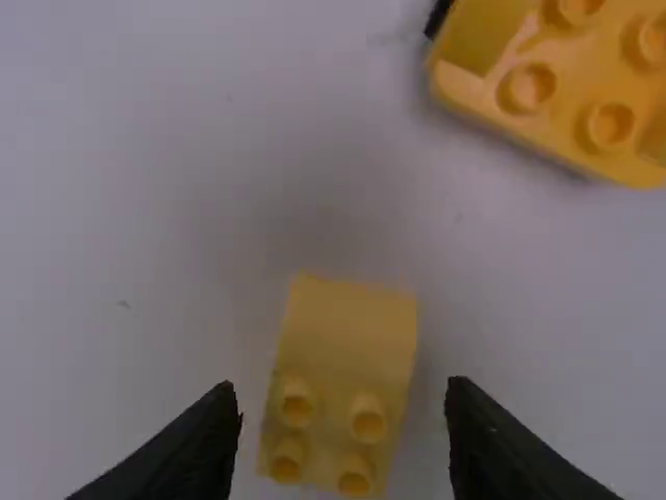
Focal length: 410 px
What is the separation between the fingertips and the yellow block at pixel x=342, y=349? The gap is 1.5 centimeters.
